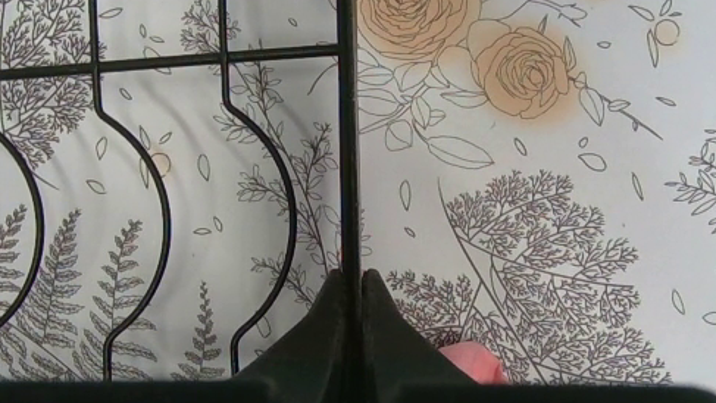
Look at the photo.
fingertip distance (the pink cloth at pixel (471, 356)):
4.3 centimeters.
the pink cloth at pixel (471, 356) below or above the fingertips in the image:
Below.
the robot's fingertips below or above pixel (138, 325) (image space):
Above.
